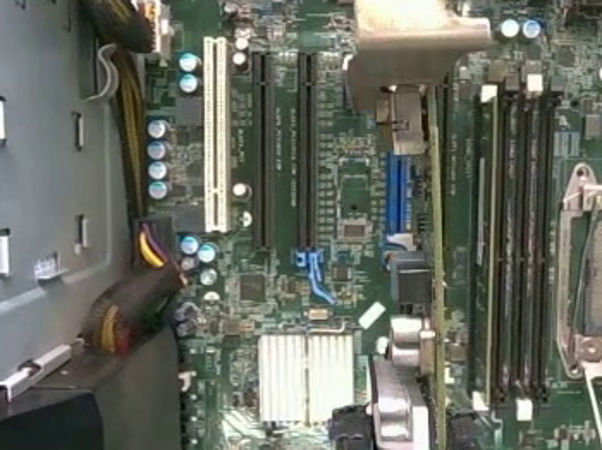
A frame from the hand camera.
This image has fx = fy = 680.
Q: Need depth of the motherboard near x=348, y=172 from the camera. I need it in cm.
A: 31.2
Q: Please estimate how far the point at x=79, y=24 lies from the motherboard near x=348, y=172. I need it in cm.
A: 12.7
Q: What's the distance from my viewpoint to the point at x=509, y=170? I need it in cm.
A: 30.6
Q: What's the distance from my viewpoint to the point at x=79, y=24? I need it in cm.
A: 26.2
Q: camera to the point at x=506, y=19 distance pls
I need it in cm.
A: 29.9
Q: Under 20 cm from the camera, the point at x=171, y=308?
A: No
